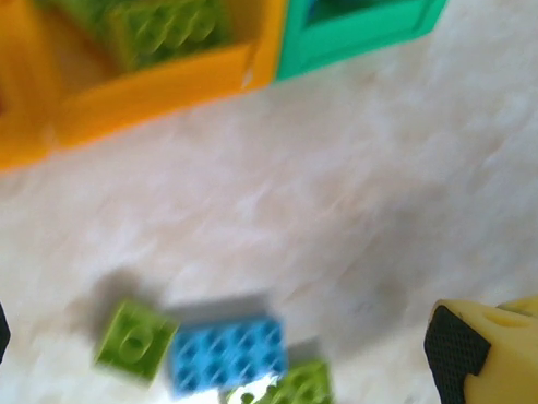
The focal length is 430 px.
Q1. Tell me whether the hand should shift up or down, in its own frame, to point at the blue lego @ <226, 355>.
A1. down

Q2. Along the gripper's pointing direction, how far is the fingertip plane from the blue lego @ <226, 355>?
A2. 9.1 cm

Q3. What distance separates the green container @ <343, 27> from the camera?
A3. 23.5 cm

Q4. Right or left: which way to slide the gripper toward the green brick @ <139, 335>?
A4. left

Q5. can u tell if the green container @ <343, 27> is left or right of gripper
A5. right

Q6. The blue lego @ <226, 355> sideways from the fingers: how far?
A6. 0.7 cm to the right

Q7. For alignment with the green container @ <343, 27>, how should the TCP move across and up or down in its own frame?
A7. 7.1 cm to the right, then 3.5 cm up

